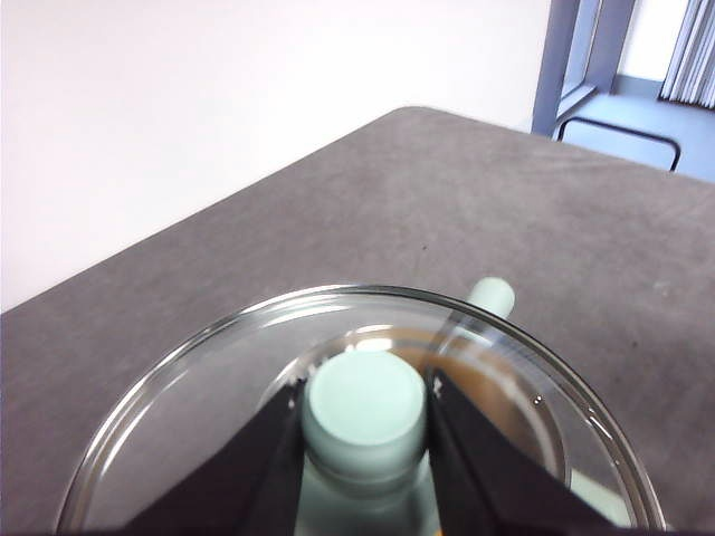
If you stretched a string from pixel (x=89, y=381) straight to pixel (x=125, y=48), how long would it be?
1: 337 mm
2: 154 mm
1: 337 mm
Guess how far pixel (x=125, y=48) is from the lens.
1: 1138 mm
2: 528 mm
3: 360 mm
4: 776 mm
2: 528 mm
How much deeper does pixel (x=189, y=211) sit in the image than pixel (x=256, y=401)?
1: 501 mm
2: 820 mm
1: 501 mm
Which is nearer to us in this shot, pixel (x=89, y=381) or pixel (x=617, y=295)?
1: pixel (x=89, y=381)
2: pixel (x=617, y=295)
1: pixel (x=89, y=381)
Pixel (x=617, y=295) to pixel (x=189, y=211), how far?
1: 525 mm
2: 114 mm
3: 1129 mm
4: 245 mm
1: 525 mm
